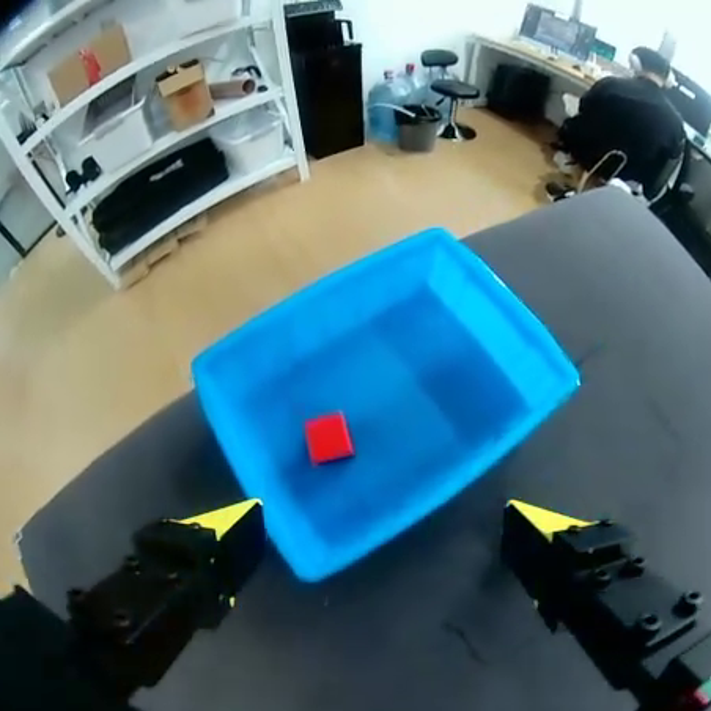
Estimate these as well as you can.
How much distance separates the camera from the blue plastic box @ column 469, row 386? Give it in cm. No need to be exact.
~27 cm
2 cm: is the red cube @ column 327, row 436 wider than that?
yes
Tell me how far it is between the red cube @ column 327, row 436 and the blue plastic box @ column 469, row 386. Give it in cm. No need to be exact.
~13 cm
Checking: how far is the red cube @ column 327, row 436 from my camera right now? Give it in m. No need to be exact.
~0.22 m
